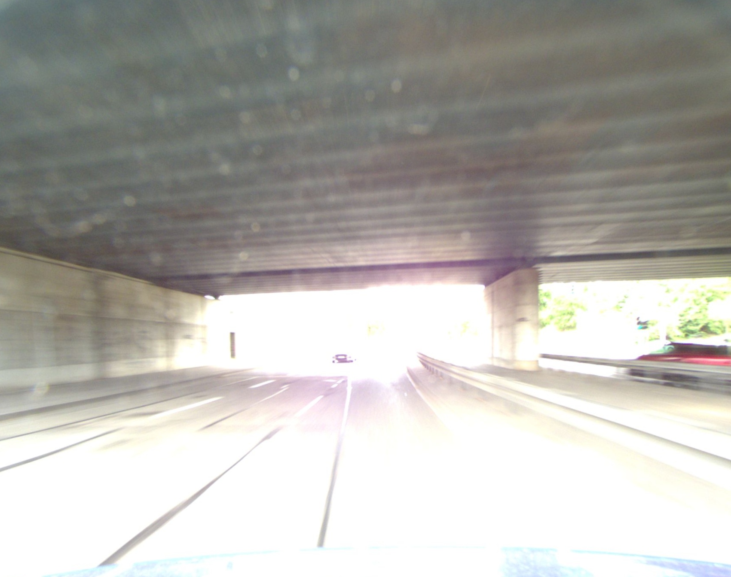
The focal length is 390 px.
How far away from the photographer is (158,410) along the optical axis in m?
10.4

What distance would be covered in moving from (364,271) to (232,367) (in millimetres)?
12283

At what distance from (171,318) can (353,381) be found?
1196 cm

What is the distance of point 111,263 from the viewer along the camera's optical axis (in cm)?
1719

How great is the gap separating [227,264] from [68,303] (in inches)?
246

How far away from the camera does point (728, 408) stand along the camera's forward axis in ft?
25.8

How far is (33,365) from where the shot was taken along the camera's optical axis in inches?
532

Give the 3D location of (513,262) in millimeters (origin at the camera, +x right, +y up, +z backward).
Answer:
(7083, 1169, -19364)

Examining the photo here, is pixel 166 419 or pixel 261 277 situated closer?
pixel 166 419

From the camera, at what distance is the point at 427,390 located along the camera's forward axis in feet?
37.1

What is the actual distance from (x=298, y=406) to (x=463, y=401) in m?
4.48

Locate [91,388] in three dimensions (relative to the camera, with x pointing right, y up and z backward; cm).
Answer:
(-1032, -377, -1419)

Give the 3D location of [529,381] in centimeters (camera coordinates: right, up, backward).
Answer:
(553, -315, -1297)

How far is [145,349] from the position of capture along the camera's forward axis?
19792mm

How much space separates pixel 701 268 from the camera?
21.1 metres

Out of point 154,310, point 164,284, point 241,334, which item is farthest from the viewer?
point 241,334

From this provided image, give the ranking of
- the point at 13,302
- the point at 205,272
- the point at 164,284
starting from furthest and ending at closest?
the point at 164,284 → the point at 205,272 → the point at 13,302

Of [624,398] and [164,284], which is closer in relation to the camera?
[624,398]

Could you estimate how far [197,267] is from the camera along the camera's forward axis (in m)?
18.6

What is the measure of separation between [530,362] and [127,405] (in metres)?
16.1

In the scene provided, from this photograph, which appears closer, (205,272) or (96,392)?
(96,392)

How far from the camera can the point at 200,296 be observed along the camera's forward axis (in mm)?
26115

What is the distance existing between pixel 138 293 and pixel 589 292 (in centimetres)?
7415
